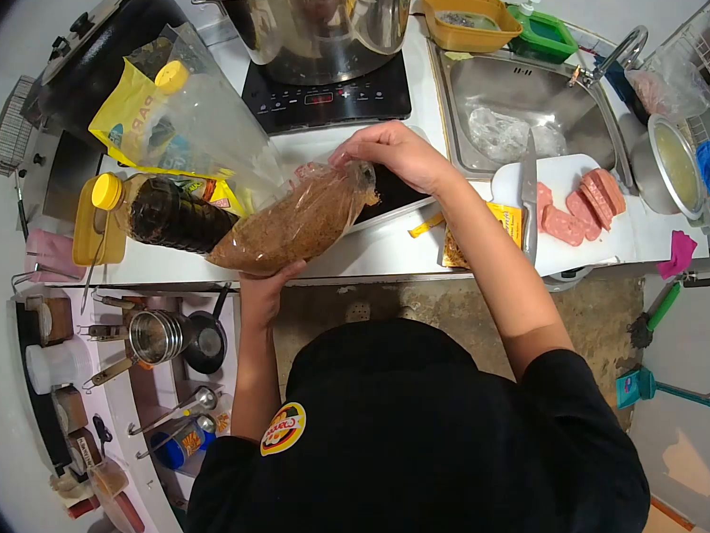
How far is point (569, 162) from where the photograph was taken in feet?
1.344

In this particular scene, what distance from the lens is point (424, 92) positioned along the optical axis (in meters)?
0.452

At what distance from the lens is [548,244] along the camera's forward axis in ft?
1.321

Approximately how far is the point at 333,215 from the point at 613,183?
19.49 inches

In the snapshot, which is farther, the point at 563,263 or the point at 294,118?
the point at 294,118

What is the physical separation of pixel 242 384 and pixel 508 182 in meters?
0.505

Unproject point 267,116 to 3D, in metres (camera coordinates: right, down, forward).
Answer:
(-0.218, -0.365, 0.622)

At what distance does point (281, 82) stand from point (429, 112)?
0.260 metres

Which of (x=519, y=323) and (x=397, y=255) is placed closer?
(x=519, y=323)

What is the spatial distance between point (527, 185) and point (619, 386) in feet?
5.437

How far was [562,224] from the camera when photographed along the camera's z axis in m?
0.397

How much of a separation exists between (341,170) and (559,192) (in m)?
0.385

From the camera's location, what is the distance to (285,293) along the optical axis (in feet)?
4.157

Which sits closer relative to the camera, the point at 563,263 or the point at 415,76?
the point at 563,263

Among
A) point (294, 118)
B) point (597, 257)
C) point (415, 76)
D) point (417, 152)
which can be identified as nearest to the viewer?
point (417, 152)

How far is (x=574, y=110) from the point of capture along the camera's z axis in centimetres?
49.7

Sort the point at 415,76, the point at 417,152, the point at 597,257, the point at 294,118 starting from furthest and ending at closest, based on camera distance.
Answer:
1. the point at 294,118
2. the point at 415,76
3. the point at 597,257
4. the point at 417,152

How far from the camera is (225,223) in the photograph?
38.2 centimetres

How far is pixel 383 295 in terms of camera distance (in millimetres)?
1299

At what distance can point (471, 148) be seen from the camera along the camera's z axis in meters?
0.452

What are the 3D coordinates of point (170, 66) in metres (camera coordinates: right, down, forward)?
(-0.183, -0.192, 0.190)

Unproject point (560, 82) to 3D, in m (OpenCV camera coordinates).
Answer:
(0.499, -0.457, 0.473)

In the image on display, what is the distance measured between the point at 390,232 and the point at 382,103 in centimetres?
25.7
